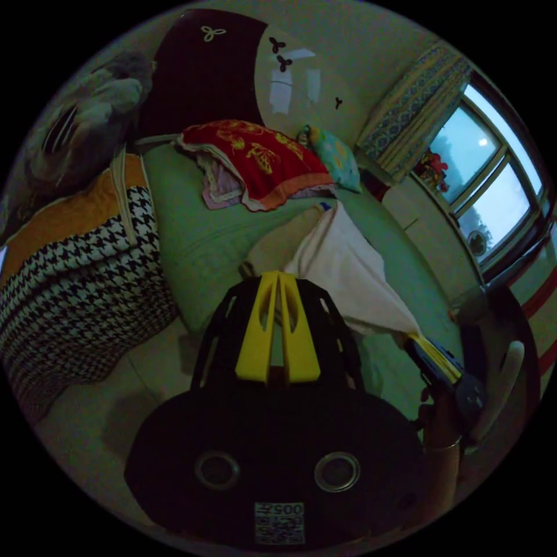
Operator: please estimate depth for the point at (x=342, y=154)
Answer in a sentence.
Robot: From the viewpoint of this photo, the point at (x=342, y=154) is 46.1 inches away.
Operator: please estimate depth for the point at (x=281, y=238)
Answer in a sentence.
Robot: From the viewpoint of this photo, the point at (x=281, y=238) is 20.7 inches away.
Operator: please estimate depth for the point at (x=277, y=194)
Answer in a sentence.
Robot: From the viewpoint of this photo, the point at (x=277, y=194) is 27.0 inches away.
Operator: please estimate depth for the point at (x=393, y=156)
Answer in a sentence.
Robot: From the viewpoint of this photo, the point at (x=393, y=156) is 59.6 inches away.
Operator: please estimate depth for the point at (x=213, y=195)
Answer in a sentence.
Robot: From the viewpoint of this photo, the point at (x=213, y=195) is 20.4 inches away.
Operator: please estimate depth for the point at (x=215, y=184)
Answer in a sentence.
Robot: From the viewpoint of this photo, the point at (x=215, y=184) is 20.6 inches away.
